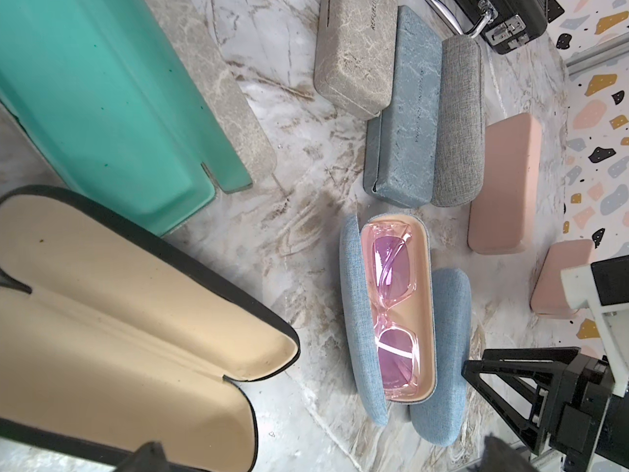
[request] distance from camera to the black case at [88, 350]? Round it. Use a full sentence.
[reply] Along the camera's viewing axis, the black case at [88, 350] is 0.17 m out.
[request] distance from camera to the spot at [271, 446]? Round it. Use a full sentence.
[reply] Along the camera's viewing axis, the spot at [271, 446] is 0.23 m out.
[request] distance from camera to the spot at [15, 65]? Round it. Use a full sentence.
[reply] Along the camera's viewing axis, the spot at [15, 65] is 0.16 m out.
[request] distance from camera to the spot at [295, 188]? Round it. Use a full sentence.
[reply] Along the camera's viewing axis, the spot at [295, 188] is 0.26 m out.
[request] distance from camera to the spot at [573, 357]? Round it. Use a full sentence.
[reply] Along the camera's viewing axis, the spot at [573, 357] is 0.27 m out.
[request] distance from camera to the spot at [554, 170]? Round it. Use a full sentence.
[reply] Along the camera's viewing axis, the spot at [554, 170] is 0.66 m out.
